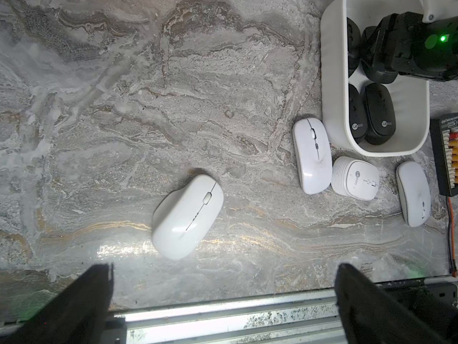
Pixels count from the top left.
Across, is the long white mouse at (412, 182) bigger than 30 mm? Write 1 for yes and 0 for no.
1
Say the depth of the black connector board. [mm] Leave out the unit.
458
